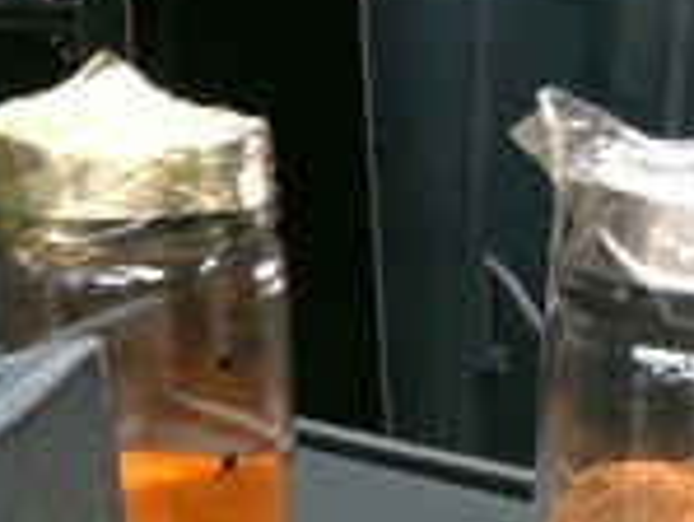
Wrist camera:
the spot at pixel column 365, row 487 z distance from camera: 27 centimeters
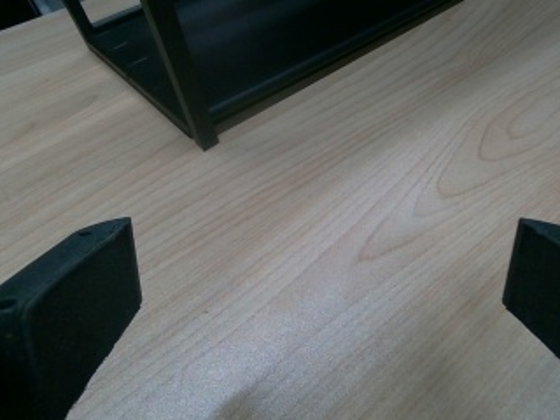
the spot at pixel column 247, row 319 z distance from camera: 15 centimeters
